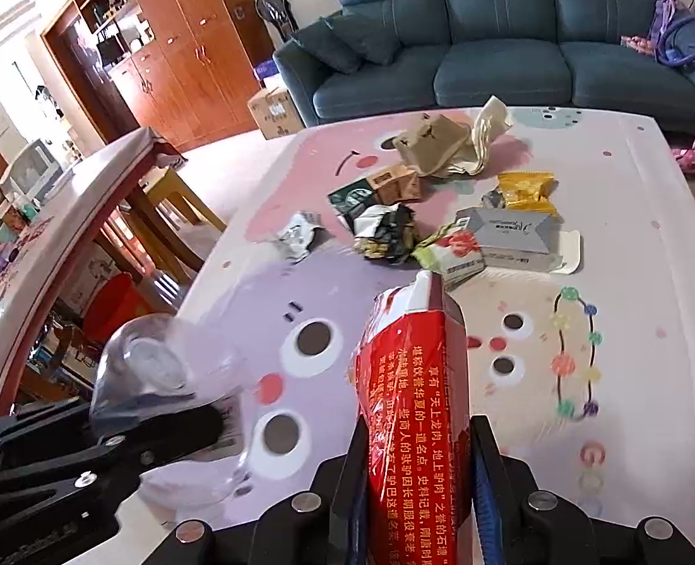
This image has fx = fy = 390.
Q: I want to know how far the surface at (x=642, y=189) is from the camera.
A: around 375 mm
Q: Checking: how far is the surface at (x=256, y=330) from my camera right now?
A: around 424 mm
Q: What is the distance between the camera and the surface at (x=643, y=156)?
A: around 414 mm
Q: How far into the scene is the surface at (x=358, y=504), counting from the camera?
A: around 71 mm
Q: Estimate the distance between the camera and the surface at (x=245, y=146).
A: around 2776 mm
